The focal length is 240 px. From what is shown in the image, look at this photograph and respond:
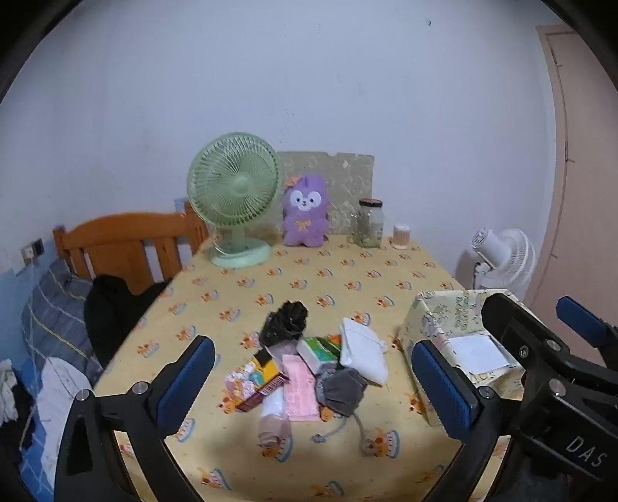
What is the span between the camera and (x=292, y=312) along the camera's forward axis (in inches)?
12.21

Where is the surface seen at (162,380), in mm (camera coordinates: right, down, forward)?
(-55, 41, 68)

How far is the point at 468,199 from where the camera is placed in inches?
30.81

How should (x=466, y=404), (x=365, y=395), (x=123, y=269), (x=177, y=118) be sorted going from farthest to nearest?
(x=123, y=269) > (x=177, y=118) > (x=365, y=395) > (x=466, y=404)

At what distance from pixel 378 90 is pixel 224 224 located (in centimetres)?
68.0

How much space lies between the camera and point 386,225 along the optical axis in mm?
819

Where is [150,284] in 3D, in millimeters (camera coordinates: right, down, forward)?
(-675, 61, 828)

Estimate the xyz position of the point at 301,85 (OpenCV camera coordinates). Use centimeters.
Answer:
(-3.3, -61.3, 61.3)

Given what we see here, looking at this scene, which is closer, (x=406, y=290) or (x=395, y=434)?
(x=395, y=434)

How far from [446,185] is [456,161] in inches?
4.53

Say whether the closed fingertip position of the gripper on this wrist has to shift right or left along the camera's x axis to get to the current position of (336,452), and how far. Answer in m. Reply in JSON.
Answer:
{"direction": "right", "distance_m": 0.026}

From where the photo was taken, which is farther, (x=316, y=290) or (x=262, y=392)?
(x=316, y=290)

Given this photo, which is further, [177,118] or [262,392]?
[177,118]

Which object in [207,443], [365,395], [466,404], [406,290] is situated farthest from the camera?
[406,290]

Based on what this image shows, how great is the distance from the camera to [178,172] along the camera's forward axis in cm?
69.8

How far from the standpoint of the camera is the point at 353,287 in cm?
54.8

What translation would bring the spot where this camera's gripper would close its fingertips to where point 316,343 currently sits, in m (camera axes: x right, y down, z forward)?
(0.007, 0.064, 0.181)

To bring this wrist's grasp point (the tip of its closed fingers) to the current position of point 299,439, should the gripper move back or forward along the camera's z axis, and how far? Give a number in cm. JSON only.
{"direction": "forward", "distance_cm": 8.3}

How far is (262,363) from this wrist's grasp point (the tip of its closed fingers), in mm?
166

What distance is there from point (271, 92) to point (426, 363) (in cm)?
84.0

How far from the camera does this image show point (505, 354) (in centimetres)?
28.0

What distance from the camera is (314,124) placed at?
2.212 feet

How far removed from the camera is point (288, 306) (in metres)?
0.320

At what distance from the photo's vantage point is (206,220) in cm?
47.9

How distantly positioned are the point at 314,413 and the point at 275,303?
27.7 cm

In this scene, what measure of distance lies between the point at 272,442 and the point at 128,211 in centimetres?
96.8

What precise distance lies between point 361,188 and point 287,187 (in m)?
0.248
